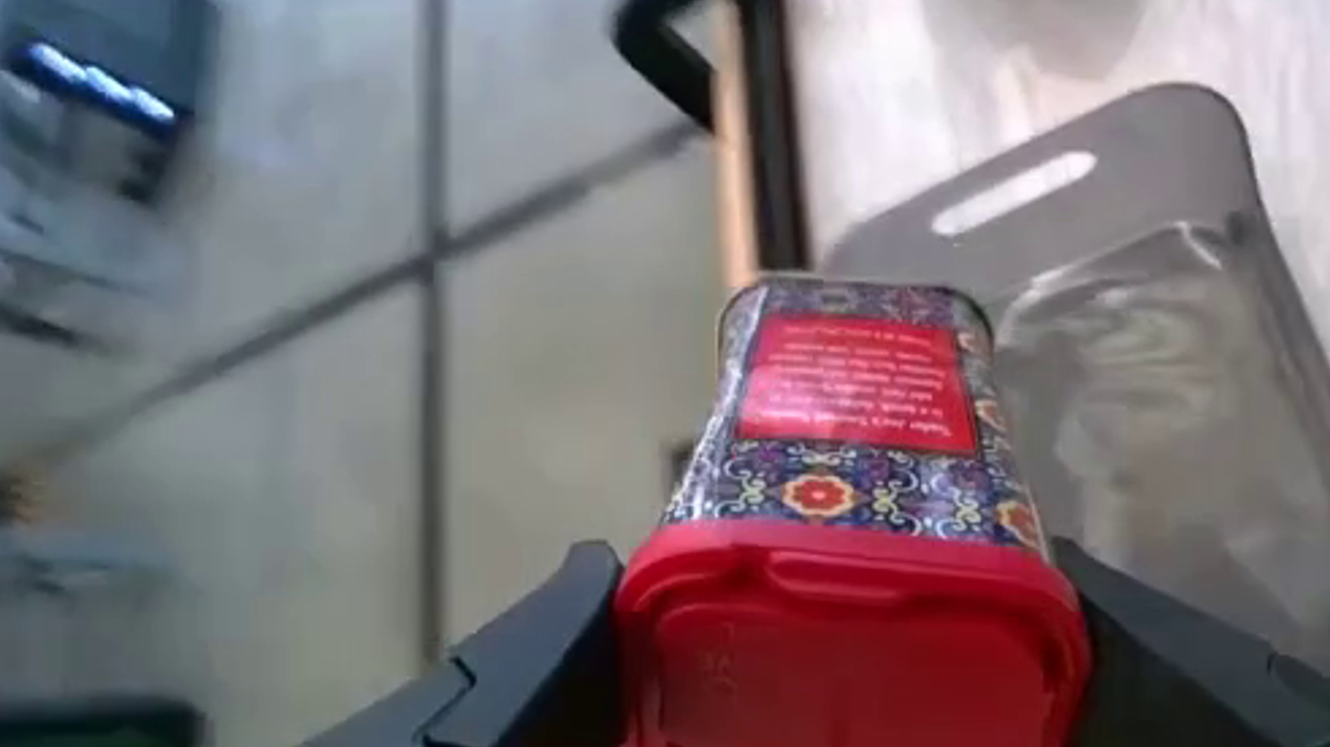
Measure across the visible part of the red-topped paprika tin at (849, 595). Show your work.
Actual span ~ 4.3 cm
Edge pixels: (618, 595), (1074, 595)
Span in the image = 1074 - 618 = 456 px
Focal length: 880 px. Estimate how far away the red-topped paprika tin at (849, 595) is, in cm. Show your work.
Distance = focal length * actual span / span in the image = 880 * 4.3 / 456 = 8.3 cm
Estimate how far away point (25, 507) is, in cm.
320.1
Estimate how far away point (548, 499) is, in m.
1.730
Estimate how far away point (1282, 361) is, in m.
0.302
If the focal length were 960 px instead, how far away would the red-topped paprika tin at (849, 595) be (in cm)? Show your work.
Distance = focal length * actual span / span in the image = 960 * 4.3 / 456 = 9.1 cm
